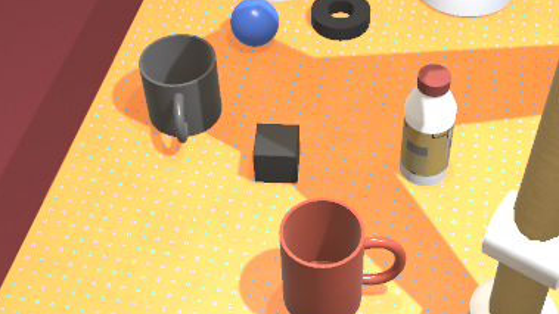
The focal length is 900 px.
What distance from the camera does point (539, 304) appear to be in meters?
0.72

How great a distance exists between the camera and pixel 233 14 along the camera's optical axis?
3.323 ft

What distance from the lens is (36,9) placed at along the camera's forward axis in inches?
101.88

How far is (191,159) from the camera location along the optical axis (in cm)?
93.1

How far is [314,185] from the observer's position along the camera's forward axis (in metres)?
0.90

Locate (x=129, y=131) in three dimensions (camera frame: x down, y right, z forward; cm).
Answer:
(-2.7, -16.2, 96.0)

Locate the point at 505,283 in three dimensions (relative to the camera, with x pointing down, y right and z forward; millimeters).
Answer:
(99, 177, 712)

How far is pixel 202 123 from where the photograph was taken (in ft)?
3.10

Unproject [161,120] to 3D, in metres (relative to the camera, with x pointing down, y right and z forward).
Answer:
(-0.039, -0.124, 0.940)

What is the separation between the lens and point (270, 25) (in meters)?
1.01

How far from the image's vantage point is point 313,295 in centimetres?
75.9

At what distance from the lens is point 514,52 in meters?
1.02
